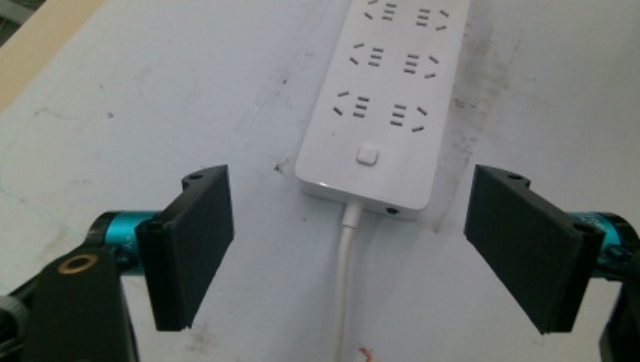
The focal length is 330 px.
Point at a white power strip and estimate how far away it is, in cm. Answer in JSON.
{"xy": [367, 157], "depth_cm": 20.6}
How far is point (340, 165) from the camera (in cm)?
20.8
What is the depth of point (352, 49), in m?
0.236
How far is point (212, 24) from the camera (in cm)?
29.4
